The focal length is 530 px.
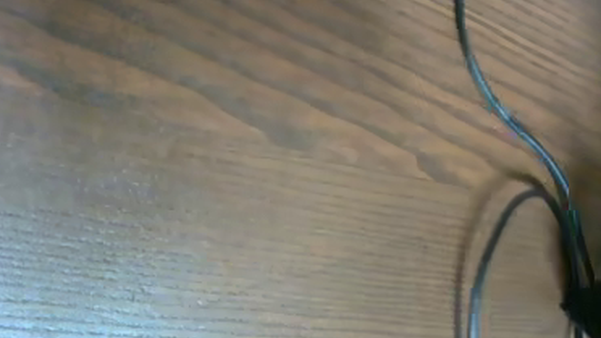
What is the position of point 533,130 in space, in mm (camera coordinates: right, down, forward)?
(138, -23, 297)

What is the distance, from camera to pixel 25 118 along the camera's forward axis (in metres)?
0.20

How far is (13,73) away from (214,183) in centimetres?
8.1

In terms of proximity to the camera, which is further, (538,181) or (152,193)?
(538,181)

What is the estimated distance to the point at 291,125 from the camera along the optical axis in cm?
24.0

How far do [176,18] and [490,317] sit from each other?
8.93 inches

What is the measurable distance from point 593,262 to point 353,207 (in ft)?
0.61

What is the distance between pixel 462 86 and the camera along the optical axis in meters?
0.28

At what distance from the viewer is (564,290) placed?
314 millimetres

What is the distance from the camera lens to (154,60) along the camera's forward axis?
0.712ft

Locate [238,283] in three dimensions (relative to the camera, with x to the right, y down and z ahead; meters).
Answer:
(-0.027, 0.050, 0.233)

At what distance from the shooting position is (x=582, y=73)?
311 mm

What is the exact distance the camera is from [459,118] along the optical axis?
0.903 feet

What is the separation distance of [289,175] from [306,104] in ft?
0.11

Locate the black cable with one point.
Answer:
(487, 92)

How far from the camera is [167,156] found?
0.723 feet

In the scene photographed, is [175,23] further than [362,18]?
No

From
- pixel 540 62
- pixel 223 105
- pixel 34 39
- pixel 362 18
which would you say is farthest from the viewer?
pixel 540 62
